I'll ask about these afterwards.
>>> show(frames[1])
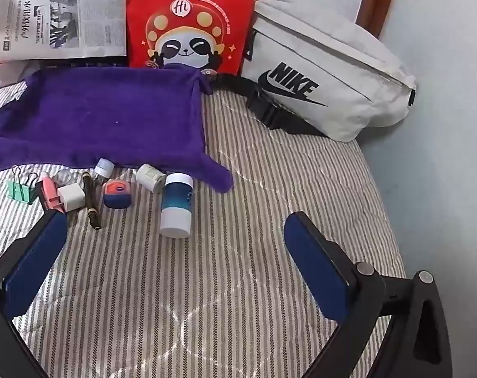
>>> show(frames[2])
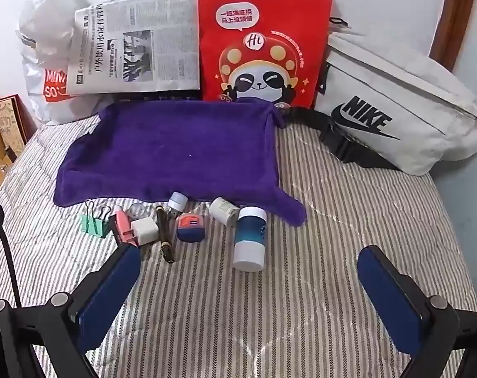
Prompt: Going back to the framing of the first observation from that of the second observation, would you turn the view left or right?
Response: right

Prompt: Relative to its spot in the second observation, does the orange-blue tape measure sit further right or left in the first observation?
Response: left

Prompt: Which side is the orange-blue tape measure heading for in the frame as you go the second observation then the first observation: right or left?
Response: left

